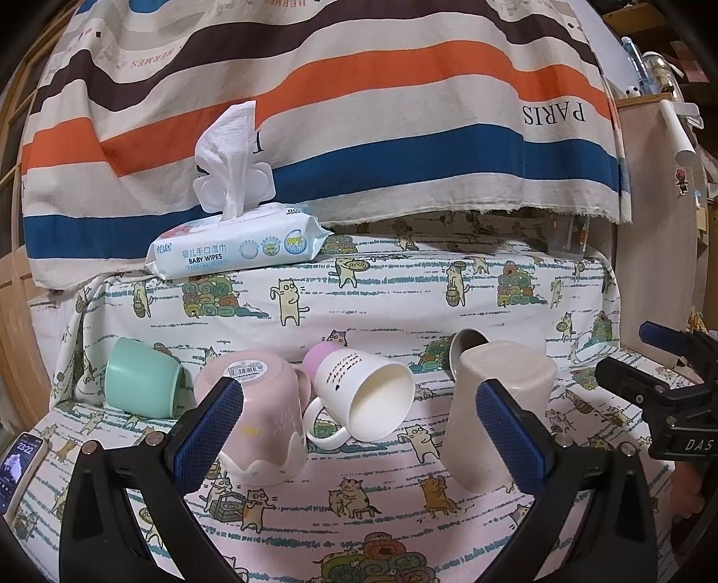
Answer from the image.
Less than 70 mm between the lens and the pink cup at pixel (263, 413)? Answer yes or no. no
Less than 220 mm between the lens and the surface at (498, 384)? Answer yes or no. yes
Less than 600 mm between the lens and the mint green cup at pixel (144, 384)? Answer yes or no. yes
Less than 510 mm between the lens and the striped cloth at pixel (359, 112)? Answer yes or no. yes
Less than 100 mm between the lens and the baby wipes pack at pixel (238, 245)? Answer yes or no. no
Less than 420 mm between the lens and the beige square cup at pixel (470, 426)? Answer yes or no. yes
